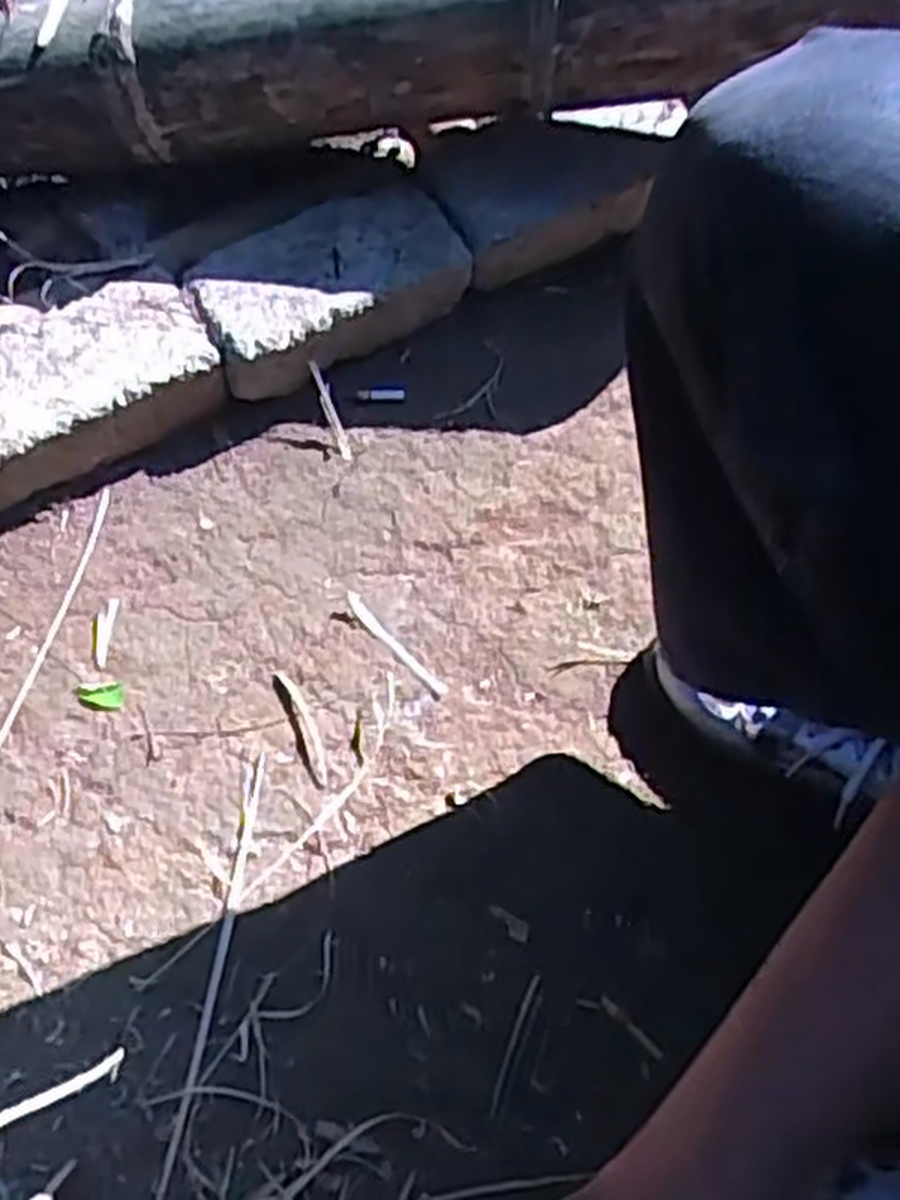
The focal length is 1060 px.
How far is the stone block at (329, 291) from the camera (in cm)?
83.3
